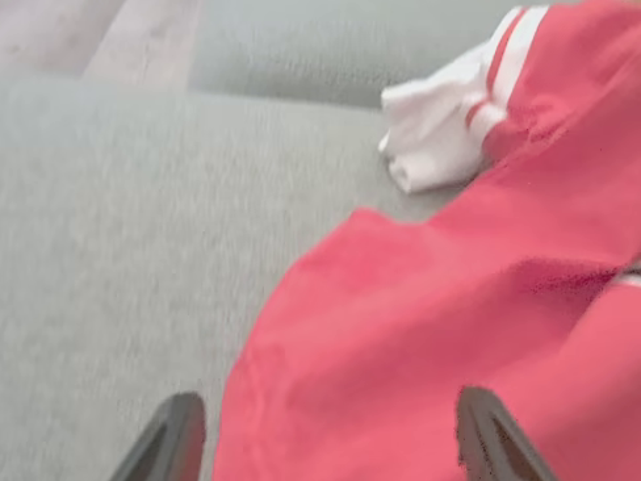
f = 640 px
1. does the camera sit more than 320 mm from pixel (88, 281)
No
2. does the camera sit more than 100 mm from pixel (179, 461)
No
3. does the camera sit more than 300 mm from pixel (290, 338)
No
4. does the camera sit more than 130 mm from pixel (88, 409)
Yes
5. does the camera sit more than 300 mm from pixel (581, 371)
No
6. does the camera sit more than 190 mm from pixel (415, 95)
Yes
7. How far from the camera would you say pixel (322, 308) is? Tell me briefly.
Pixel (322, 308) sits about 195 mm away.
8. Measure how far pixel (179, 461) and pixel (88, 409) are from each other. Tell me briefly.
Looks like 112 mm.
